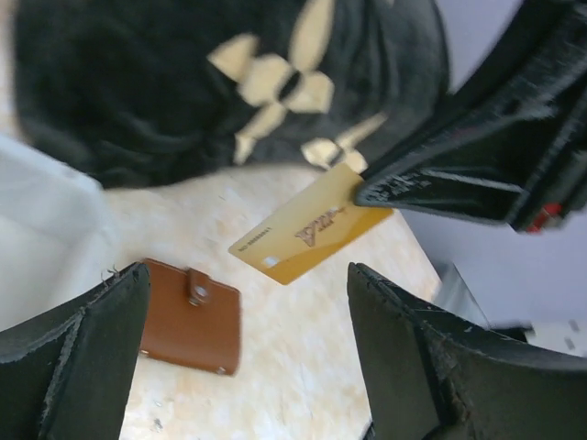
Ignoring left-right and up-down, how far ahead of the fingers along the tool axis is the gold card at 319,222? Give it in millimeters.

~63 millimeters.

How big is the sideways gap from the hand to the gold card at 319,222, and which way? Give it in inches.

Right by 1.6 inches.

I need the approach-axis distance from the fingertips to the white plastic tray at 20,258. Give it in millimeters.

~79 millimeters.

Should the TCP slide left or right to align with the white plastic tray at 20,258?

Left.

